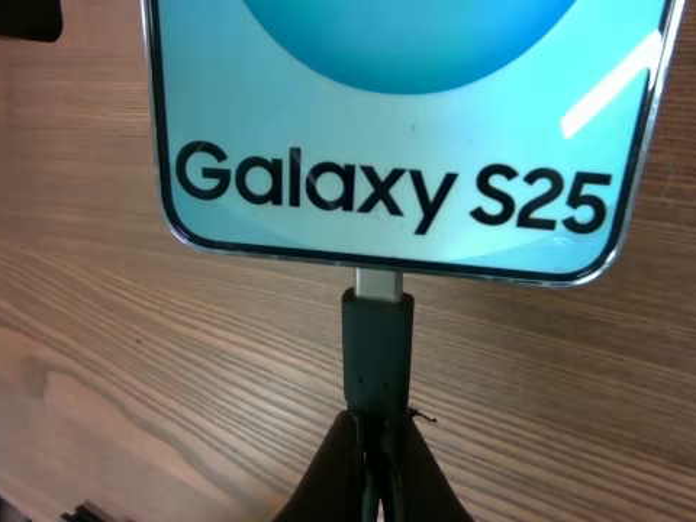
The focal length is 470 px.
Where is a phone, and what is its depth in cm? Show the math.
Pixel: (409, 131)
Edges: (155, 142), (647, 142)
Size in the image = 647 - 155 = 492 px
Real size ≈ 6.8 cm
Depth = focal length * real size / size in the image = 470 * 6.8 / 492 = 6.5 cm
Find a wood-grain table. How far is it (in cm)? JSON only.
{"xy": [61, 334], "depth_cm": 43.7}
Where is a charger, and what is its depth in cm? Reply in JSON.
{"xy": [379, 348], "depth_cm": 8.3}
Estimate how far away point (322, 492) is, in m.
0.062
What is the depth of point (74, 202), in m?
0.413
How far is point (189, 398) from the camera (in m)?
0.362
